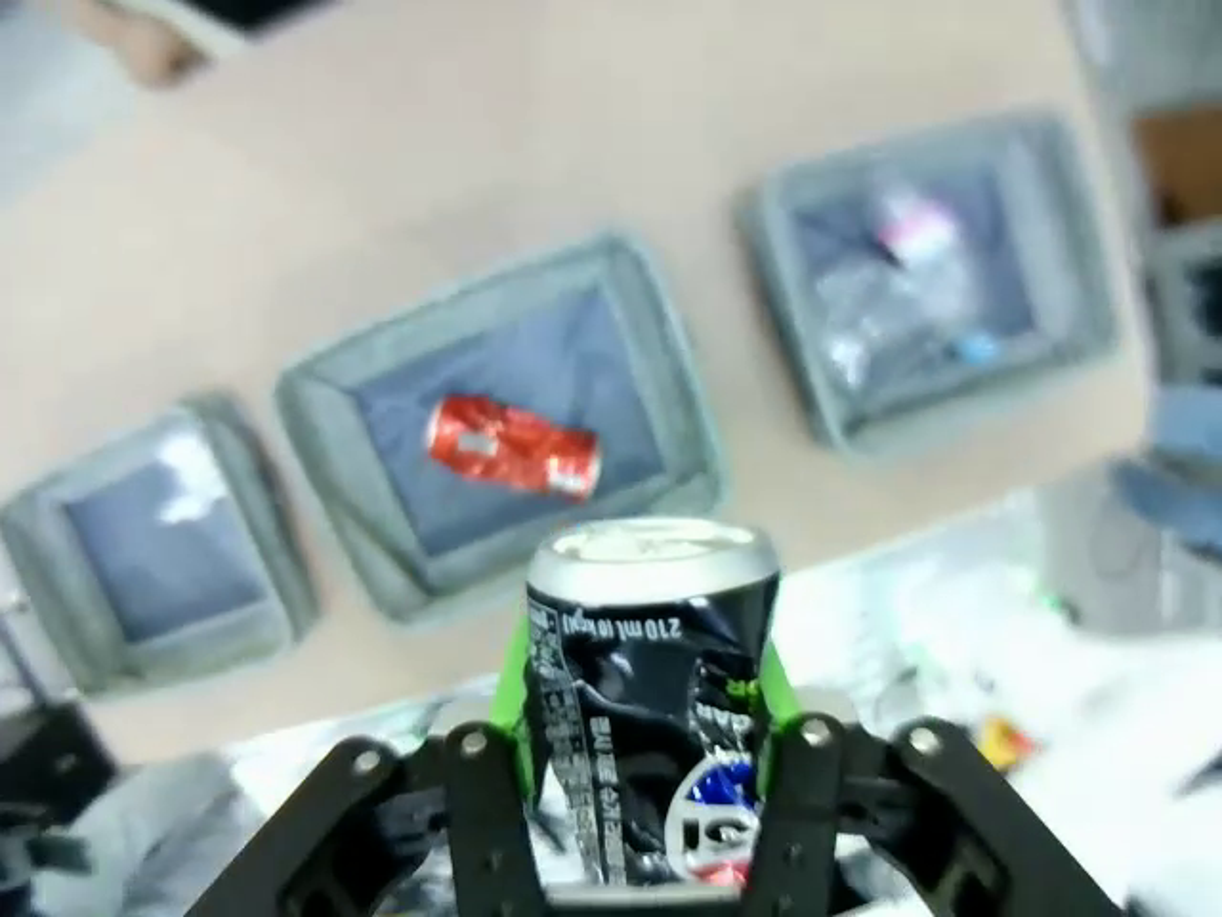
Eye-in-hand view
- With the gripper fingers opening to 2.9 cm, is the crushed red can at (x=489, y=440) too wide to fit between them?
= yes
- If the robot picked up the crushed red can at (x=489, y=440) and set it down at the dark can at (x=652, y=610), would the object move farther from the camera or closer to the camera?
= closer
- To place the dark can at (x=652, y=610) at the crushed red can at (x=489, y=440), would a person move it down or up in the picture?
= up
